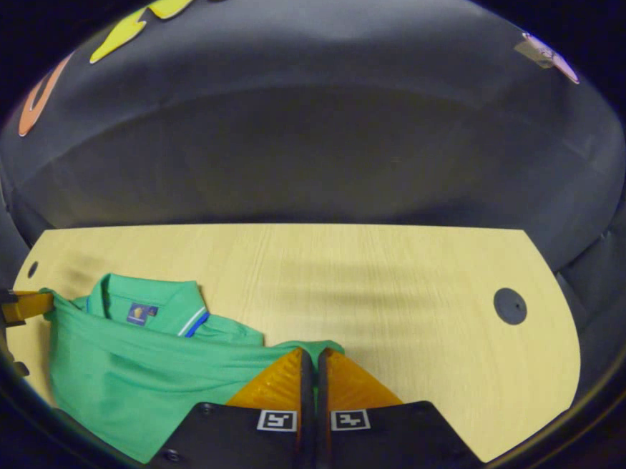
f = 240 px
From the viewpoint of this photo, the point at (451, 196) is 26 centimetres away.
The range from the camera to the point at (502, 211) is 27 centimetres.
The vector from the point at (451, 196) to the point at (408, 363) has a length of 23 centimetres.
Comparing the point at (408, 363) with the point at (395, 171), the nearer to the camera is the point at (408, 363).
